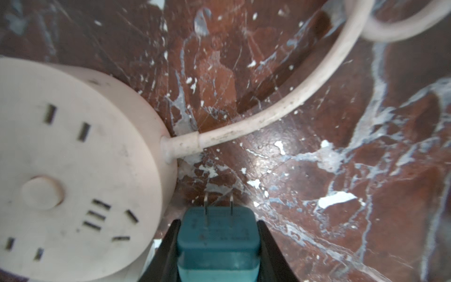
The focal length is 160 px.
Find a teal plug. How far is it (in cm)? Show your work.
Location: (218, 238)
Edge pixels: (177, 238), (259, 238)
Span in the image = 259 − 177 = 82 px
True span ≈ 4.0 cm
Distance from the camera = focal length × true span ÷ span in the image = 160 × 4.0 ÷ 82 = 7.8 cm
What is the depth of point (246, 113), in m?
0.094
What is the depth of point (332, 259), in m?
0.130
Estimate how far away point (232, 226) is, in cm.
8.1
